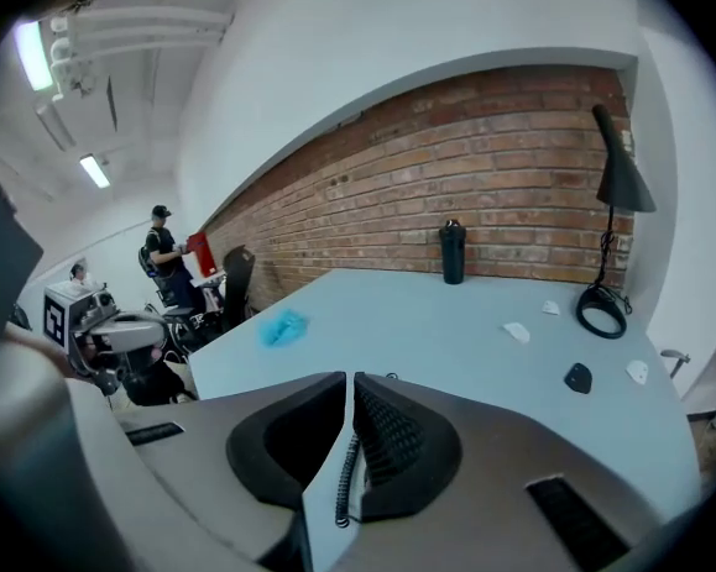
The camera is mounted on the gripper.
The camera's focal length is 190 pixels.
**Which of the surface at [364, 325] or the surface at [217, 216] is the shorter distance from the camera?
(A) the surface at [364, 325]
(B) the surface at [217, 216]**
A

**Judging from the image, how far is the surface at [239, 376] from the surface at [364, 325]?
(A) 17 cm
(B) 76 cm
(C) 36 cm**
C

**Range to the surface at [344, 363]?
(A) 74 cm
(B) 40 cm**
B

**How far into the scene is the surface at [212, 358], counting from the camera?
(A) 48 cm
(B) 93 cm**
A

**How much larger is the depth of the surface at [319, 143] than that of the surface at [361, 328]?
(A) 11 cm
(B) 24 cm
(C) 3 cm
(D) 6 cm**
B

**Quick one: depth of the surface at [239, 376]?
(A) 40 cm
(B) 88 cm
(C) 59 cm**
A

